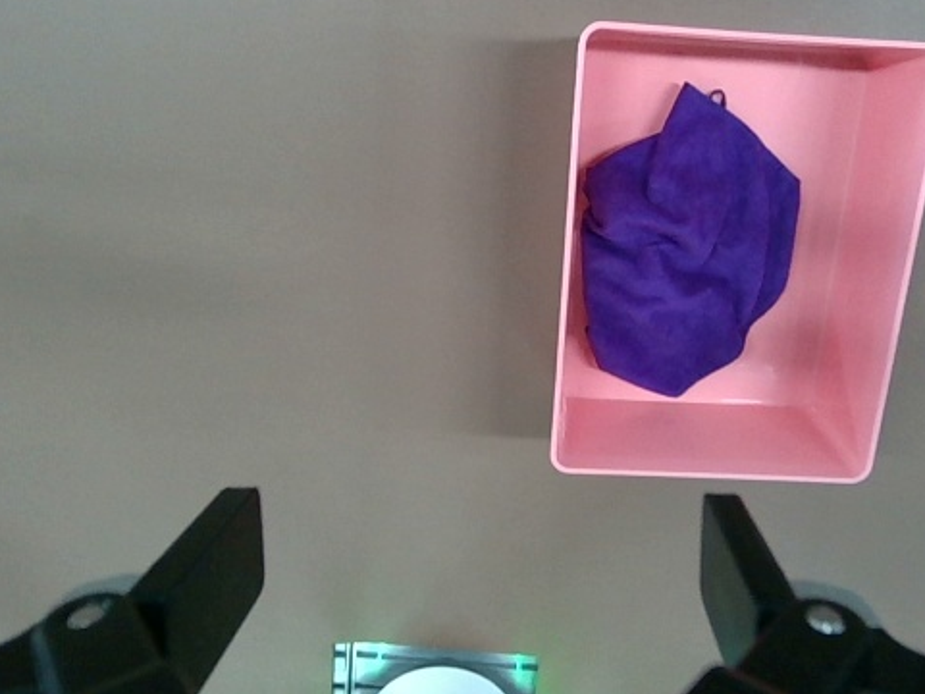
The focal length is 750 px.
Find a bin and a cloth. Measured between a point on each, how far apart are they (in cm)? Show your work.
Bin: at (746, 446), depth ≈ 59.2 cm
Cloth: at (687, 265), depth ≈ 59.3 cm
Offset across the image ≈ 15.2 cm
Depth offset = 59.3 - 59.2 = 0.1 cm
Distance = √(offset across the image² + depth offset²) = √(15.2² + 0.1²) = 15.2 cm
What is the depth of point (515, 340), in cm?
63.0
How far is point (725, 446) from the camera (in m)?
0.589
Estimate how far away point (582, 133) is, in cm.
58.4
